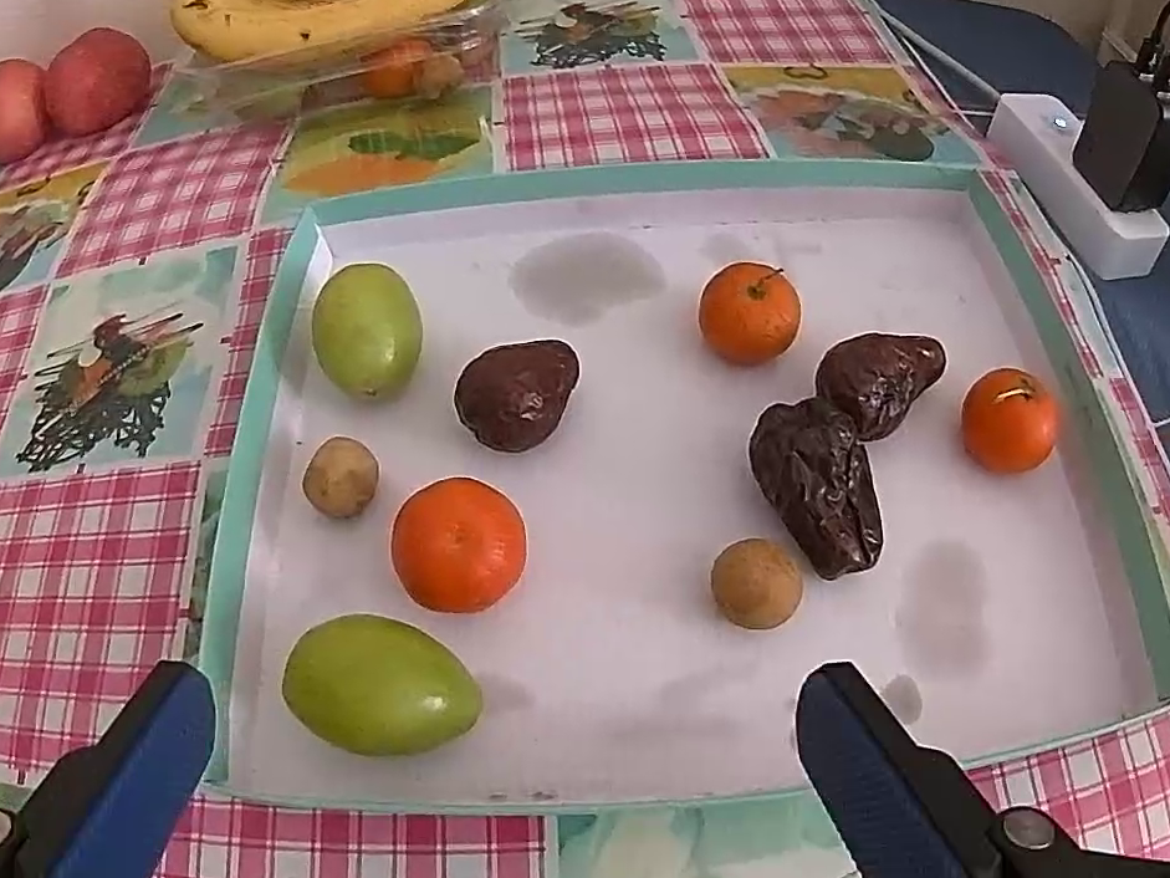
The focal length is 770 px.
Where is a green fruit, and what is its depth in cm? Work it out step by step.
Location: (368, 684)
Edges: (282, 685), (478, 685)
Apparent size = 478 - 282 = 196 px
Physical size ≈ 5.3 cm
Distance = focal length × physical size / apparent size = 770 × 5.3 / 196 = 20.8 cm
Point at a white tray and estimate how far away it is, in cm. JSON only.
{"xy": [1017, 595], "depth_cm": 20.5}
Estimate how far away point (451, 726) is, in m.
0.195
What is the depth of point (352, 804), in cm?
18.8
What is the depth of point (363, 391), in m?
0.258
